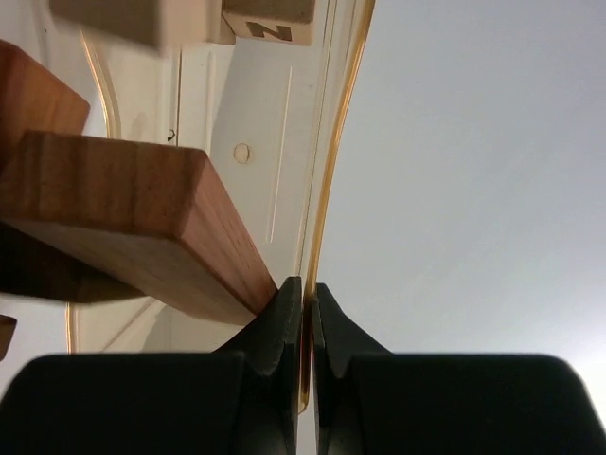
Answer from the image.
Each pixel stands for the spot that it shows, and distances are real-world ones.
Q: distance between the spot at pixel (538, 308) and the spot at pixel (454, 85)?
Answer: 362 mm
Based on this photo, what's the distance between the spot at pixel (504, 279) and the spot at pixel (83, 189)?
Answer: 608 mm
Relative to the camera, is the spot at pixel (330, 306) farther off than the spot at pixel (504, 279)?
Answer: No
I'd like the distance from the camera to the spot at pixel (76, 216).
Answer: 64 mm
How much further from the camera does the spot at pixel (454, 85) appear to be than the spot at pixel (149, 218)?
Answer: 450 mm
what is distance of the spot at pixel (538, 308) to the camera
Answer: 575 mm
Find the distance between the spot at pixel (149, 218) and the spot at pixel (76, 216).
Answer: 13 mm
